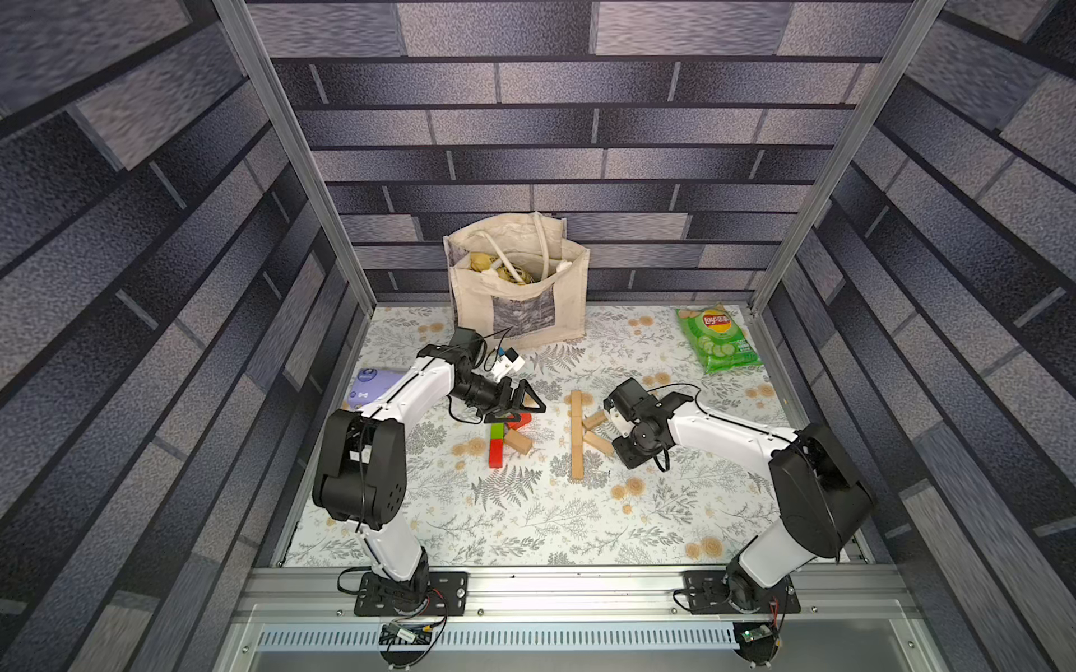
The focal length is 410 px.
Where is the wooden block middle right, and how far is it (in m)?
(578, 452), 0.930 m
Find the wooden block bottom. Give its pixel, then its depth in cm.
(576, 430), 96.6 cm
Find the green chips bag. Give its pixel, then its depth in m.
(713, 334), 1.079 m
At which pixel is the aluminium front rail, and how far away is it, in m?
(607, 594), 0.770 m
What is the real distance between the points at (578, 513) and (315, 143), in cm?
98.6
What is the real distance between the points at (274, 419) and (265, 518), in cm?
19.4
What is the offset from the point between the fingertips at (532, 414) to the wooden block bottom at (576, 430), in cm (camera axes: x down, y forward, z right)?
6.0, 12.0, 10.2
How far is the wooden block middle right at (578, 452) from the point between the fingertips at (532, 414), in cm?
16.7
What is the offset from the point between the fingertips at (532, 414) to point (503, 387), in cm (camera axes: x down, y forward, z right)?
-6.5, -6.9, -5.3
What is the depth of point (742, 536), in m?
0.822
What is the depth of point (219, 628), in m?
0.702
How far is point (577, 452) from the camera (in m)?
0.930
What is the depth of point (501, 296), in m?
0.909
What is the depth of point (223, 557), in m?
0.709
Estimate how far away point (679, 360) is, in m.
1.109
